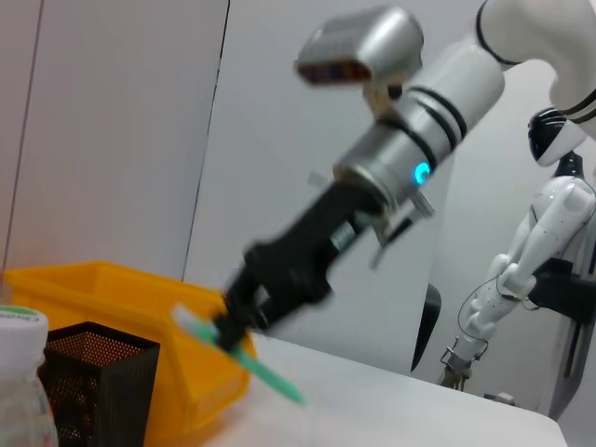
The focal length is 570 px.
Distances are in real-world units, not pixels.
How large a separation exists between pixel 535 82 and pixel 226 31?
6.334 ft

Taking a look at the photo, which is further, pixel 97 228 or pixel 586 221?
pixel 586 221

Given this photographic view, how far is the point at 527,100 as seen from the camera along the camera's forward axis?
2464 mm

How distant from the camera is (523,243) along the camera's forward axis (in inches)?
83.58

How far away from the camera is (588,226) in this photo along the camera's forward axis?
1983mm

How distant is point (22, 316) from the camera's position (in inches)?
9.60

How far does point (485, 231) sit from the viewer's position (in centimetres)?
253.5

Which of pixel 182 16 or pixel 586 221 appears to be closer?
pixel 182 16

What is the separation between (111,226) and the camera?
73.4 cm

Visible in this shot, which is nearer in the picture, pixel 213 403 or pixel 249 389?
pixel 213 403

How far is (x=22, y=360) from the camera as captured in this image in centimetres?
23.6

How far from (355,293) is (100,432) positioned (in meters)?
0.566

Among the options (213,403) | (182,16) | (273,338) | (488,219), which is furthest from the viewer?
(488,219)

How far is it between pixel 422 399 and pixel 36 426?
606 millimetres

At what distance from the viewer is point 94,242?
70.7 cm

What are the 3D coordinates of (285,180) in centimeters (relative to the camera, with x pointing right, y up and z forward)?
(-1.1, 7.5, 92.6)

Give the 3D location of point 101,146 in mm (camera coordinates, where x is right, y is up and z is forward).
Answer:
(-227, 94, 680)

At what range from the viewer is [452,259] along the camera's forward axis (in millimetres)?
2576

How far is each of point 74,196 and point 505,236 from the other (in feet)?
7.267

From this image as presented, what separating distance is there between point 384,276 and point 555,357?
1451 millimetres

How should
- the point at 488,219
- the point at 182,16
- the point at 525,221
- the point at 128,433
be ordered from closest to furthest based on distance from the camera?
the point at 128,433 < the point at 182,16 < the point at 525,221 < the point at 488,219

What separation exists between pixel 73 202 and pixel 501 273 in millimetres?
1718

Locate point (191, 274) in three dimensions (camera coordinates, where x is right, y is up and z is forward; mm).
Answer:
(-172, -83, 970)
